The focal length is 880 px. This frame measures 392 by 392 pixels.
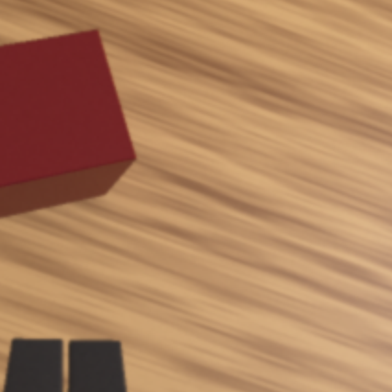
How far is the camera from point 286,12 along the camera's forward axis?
245 millimetres

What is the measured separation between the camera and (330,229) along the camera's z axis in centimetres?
23.1

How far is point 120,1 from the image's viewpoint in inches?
9.05

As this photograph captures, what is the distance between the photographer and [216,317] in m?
0.215

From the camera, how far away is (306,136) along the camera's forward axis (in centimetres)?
23.6
